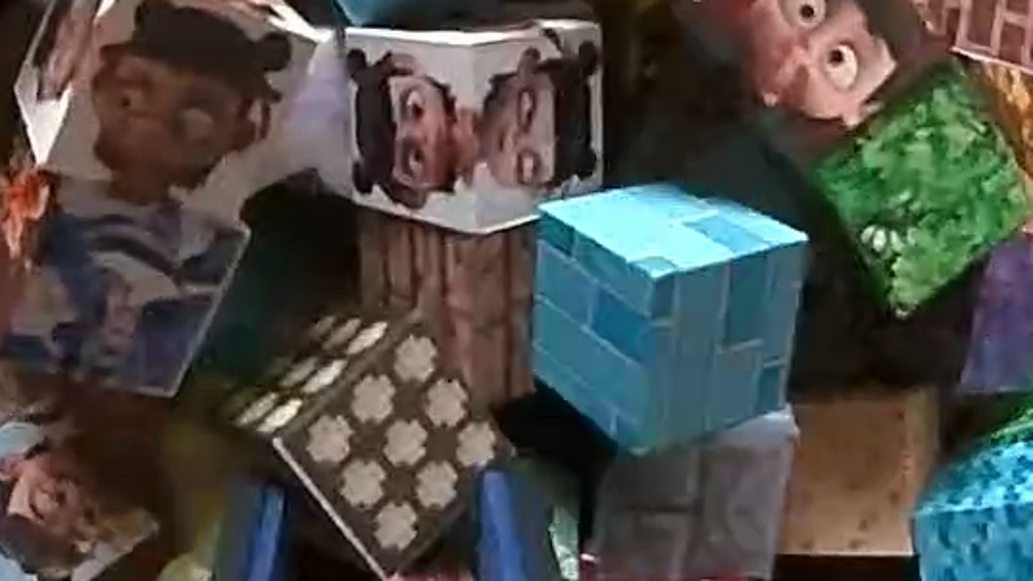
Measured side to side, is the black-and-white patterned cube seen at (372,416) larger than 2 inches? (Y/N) N
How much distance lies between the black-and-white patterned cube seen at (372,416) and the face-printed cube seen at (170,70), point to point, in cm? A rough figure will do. about 4 centimetres
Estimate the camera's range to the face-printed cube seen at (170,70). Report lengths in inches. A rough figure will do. about 4 inches
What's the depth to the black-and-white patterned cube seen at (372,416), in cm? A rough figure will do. about 12 centimetres
